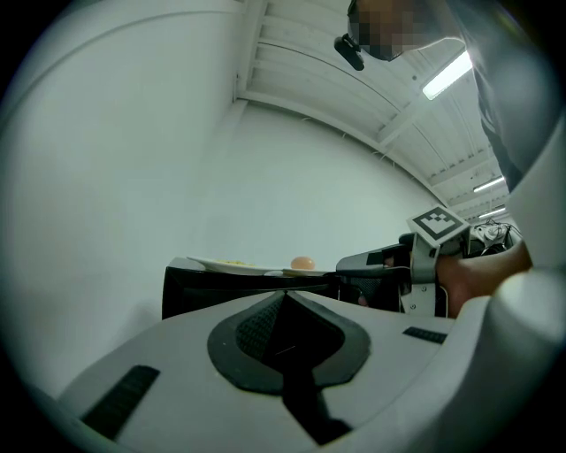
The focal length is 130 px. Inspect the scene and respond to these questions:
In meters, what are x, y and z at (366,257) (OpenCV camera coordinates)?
(0.115, 0.045, 0.168)

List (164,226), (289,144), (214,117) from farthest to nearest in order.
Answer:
(289,144), (214,117), (164,226)

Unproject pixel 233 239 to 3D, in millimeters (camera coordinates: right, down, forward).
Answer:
(-353, 97, 897)

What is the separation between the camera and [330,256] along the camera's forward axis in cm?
107.7

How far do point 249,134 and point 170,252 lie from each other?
1211mm

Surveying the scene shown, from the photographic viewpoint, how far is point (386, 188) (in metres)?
1.542

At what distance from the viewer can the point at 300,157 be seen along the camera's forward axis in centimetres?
123.4

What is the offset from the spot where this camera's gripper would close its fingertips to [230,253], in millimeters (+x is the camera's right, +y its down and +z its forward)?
(-379, 139, 758)

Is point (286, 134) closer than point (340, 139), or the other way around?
point (286, 134)

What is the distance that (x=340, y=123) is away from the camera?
4.560 feet

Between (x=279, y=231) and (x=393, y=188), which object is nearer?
(x=279, y=231)

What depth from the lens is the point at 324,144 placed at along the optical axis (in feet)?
4.551

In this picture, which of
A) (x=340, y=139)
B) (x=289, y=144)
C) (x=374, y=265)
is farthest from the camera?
(x=340, y=139)

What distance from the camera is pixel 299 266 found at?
305 millimetres

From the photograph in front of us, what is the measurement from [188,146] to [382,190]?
81.05 inches

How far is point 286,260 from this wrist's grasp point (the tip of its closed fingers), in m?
0.885

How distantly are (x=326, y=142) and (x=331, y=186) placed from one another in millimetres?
638

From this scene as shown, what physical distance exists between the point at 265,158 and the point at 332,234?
90.0cm

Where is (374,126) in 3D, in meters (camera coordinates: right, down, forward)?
(1.305, -1.445, 1.453)

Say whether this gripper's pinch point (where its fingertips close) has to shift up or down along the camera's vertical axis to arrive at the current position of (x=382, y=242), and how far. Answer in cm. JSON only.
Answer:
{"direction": "down", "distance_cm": 14.2}

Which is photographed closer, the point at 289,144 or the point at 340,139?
the point at 289,144

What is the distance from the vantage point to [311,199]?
115.1 cm

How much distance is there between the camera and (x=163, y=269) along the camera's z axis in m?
0.539

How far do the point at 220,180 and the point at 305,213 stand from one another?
0.734 meters

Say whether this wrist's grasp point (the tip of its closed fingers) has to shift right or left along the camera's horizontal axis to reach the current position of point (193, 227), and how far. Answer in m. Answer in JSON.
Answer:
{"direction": "left", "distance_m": 0.619}

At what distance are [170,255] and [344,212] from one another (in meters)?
1.398

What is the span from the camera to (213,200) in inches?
35.78
